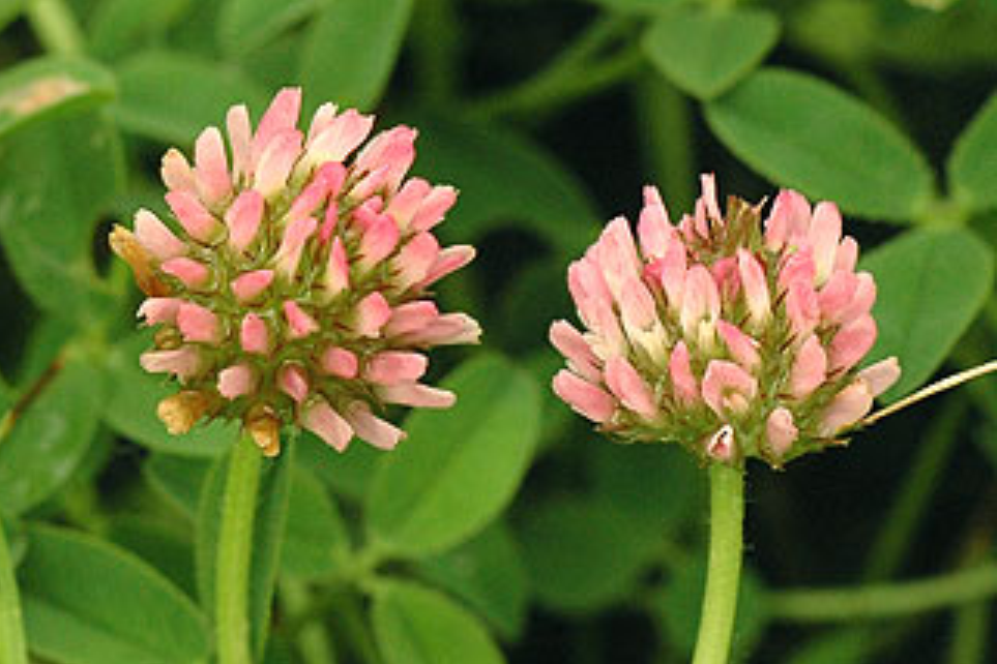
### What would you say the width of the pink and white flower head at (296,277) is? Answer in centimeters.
~1.4 cm

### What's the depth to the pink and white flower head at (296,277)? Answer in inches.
~5.6 in

